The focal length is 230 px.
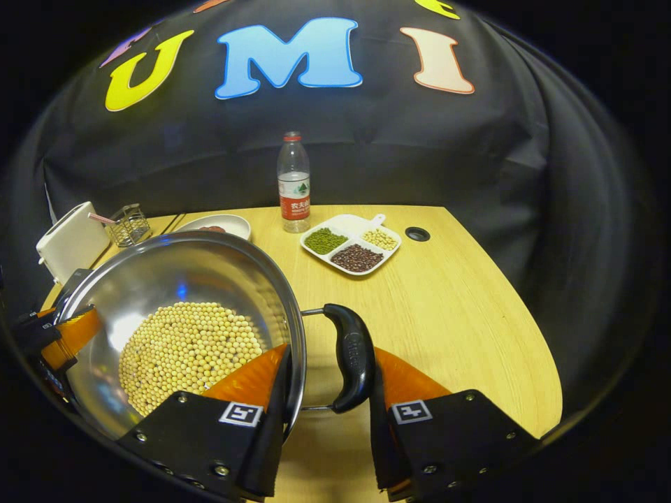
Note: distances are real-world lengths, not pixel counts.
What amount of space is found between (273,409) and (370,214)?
1.662ft

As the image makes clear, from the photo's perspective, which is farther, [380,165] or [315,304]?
[380,165]

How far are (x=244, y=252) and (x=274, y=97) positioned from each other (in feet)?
1.548

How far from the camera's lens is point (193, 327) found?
177mm

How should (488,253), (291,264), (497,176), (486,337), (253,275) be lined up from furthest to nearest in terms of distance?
(488,253) > (497,176) > (291,264) > (486,337) > (253,275)

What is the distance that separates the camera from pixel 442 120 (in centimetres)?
41.9

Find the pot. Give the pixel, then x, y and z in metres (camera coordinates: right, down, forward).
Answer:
[174,279], at (-0.179, 0.035, 0.201)

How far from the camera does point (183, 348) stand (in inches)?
6.14

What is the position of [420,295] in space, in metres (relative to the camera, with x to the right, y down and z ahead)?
(0.132, 0.077, 0.323)

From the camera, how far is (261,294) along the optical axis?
0.589 ft

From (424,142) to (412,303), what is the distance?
0.436m

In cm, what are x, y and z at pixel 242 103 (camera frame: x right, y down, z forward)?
(-21.6, -41.1, 39.1)

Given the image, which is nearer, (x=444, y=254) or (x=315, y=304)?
(x=315, y=304)

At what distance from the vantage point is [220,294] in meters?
0.205

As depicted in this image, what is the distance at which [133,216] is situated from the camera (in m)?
0.402

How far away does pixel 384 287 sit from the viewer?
0.338 meters

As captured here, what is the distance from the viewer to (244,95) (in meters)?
0.379

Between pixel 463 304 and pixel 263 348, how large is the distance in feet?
0.983
